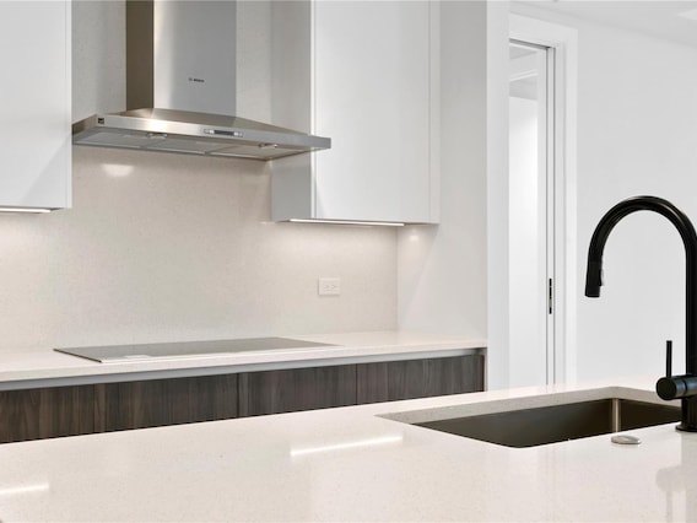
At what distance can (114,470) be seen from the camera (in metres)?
1.25

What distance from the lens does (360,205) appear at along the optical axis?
3.68 meters

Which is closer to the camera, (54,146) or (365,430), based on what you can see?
(365,430)

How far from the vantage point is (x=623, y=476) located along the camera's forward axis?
120 centimetres

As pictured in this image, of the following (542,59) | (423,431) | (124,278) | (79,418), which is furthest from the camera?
(542,59)

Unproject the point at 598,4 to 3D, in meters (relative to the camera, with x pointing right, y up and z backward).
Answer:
(1.30, 1.34, -4.67)

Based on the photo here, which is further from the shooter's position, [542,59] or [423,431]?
[542,59]

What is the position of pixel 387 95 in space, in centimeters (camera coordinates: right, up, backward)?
(16, 69, -376)

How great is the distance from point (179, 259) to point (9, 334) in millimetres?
697

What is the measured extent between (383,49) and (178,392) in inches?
66.8

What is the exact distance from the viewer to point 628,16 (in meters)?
4.89

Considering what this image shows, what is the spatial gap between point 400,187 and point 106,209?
3.94 feet

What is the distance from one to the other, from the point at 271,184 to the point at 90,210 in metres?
0.77

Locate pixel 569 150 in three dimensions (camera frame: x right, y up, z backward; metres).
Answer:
(1.19, 0.60, -4.82)

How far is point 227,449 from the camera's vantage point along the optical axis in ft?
4.53

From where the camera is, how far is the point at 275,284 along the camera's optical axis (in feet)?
12.5

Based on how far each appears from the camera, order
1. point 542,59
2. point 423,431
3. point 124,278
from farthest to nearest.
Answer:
1. point 542,59
2. point 124,278
3. point 423,431

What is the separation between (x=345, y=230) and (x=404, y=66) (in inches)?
29.7

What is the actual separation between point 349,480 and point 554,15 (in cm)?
410

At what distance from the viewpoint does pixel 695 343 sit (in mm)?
1532

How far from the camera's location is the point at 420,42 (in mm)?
3870

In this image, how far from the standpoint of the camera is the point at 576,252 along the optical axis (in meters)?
4.86

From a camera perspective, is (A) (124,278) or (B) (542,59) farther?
(B) (542,59)
